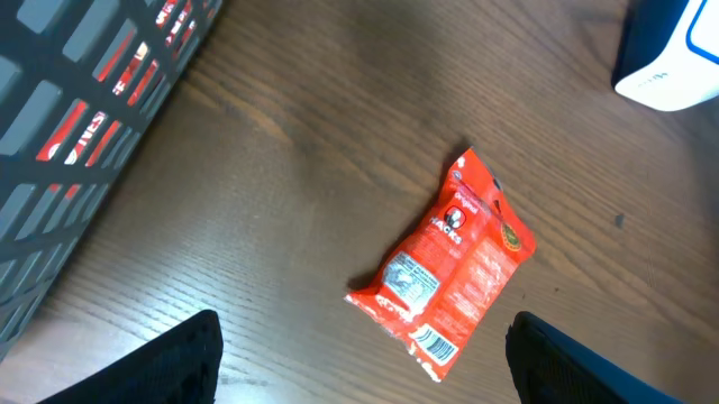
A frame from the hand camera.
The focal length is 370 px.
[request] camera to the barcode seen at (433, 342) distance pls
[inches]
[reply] 11.7
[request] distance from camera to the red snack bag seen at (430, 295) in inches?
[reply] 11.4
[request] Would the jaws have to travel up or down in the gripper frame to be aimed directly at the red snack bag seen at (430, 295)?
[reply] down
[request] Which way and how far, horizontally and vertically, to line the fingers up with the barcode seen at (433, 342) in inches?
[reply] right by 2.3, down by 6.3
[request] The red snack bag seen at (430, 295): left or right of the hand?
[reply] right
